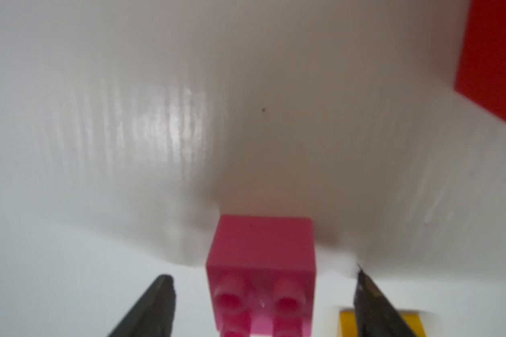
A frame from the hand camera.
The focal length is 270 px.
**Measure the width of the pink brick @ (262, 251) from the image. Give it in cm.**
It's about 3.2 centimeters across.

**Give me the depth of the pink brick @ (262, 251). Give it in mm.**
The pink brick @ (262, 251) sits about 84 millimeters away.

